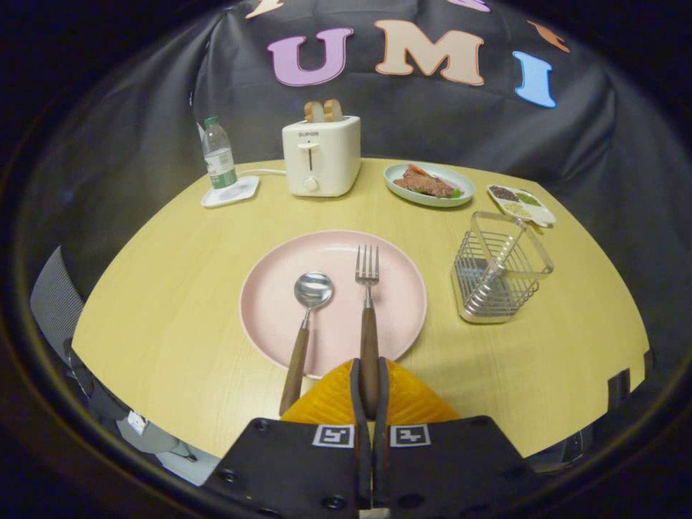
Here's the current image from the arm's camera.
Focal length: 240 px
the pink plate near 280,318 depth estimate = 0.249 metres.
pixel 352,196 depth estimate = 0.461 metres.
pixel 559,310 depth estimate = 0.228 metres.
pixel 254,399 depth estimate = 0.181 metres.
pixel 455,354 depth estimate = 0.208 metres.
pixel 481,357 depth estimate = 0.200 metres.
